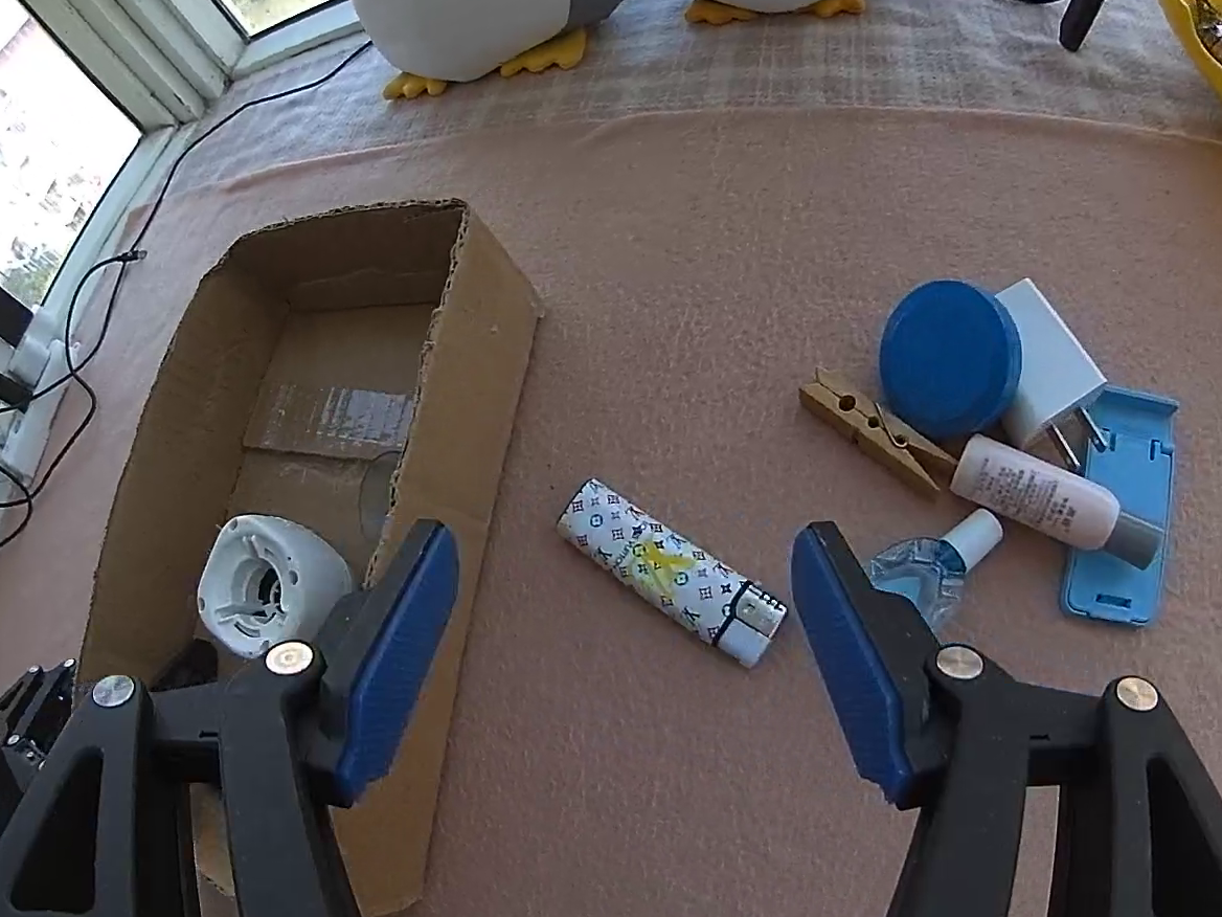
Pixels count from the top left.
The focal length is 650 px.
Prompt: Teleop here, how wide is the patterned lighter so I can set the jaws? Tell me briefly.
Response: Roughly 2.3 cm.

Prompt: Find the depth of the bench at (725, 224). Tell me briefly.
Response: Roughly 26.2 cm from the viewpoint.

